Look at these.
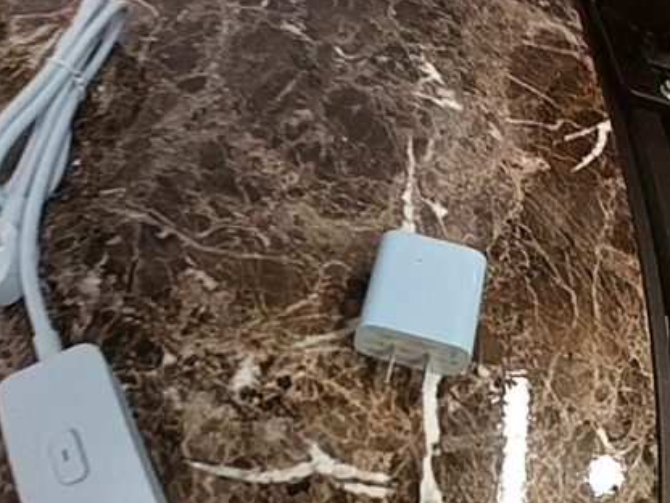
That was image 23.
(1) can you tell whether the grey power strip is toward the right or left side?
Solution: left
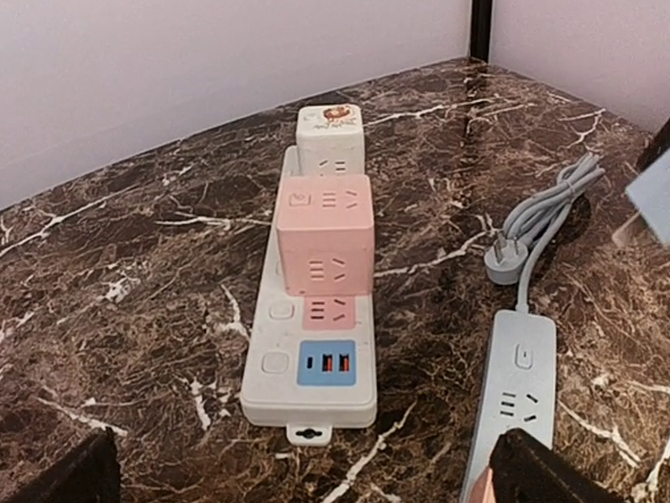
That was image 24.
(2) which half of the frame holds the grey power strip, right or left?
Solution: right
